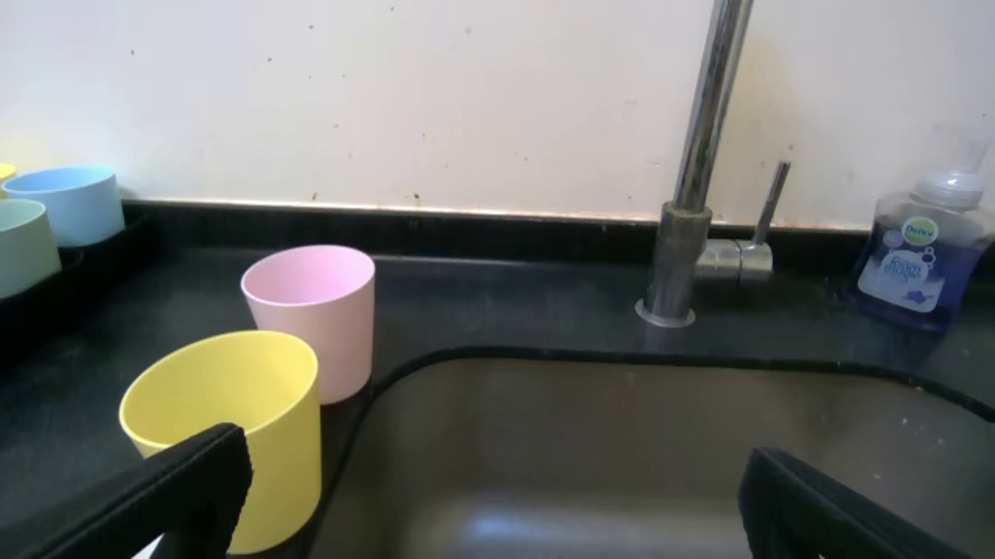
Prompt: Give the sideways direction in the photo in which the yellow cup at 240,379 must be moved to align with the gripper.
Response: right

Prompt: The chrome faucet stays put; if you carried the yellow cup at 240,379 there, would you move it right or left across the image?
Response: right

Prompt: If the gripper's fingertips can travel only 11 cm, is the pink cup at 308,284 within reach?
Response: no

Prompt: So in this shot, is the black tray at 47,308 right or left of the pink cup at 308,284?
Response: left

